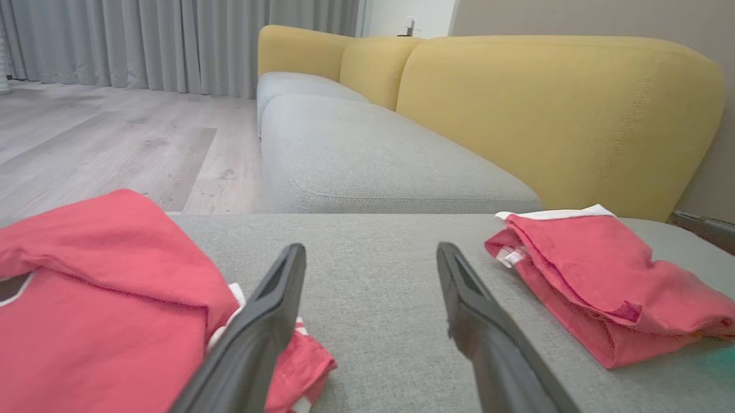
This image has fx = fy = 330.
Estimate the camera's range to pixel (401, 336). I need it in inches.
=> 8.2 inches.
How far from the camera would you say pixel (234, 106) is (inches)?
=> 109.5 inches.
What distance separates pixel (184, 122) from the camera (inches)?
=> 83.5 inches.
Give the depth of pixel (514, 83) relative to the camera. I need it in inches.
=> 34.5 inches.
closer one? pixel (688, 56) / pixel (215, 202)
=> Pixel (688, 56).
